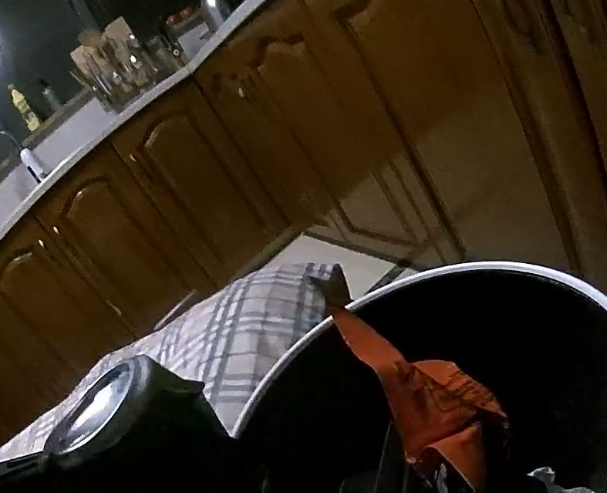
When the spot at pixel (x=203, y=69) and the spot at pixel (x=504, y=197) are compared by distance to the camera, the closer is the spot at pixel (x=504, y=197).
Relative to the camera, the spot at pixel (x=399, y=4) sits at a depth of 0.546 m.
The spot at pixel (x=441, y=410) has a depth from the camera of 0.103 m.
The spot at pixel (x=439, y=55) appears at a camera distance of 0.554 m.
In camera coordinates, the spot at pixel (x=352, y=256) has a depth of 1.290 m.
Looking through the camera, the spot at pixel (x=316, y=233) is about 1.471 m away.
